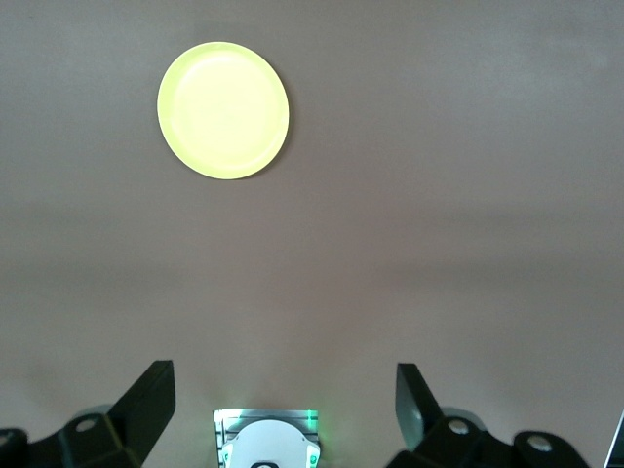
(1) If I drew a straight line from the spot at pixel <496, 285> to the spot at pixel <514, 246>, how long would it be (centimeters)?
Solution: 7.1 centimeters
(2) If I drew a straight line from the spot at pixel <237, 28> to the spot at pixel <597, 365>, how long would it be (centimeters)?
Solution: 81.6 centimeters
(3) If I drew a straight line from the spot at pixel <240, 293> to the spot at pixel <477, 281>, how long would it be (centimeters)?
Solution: 39.4 centimeters
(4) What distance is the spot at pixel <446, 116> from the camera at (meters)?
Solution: 0.546 meters
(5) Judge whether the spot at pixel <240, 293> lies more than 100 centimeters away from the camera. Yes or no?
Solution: no
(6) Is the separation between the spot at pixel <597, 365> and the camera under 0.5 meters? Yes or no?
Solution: no
